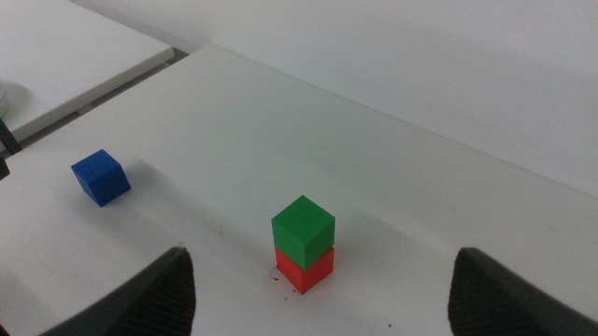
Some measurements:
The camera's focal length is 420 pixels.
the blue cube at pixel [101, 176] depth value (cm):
57.2
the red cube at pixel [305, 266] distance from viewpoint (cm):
46.4
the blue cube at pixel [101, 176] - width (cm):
5.8
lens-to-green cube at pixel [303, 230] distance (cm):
44.0
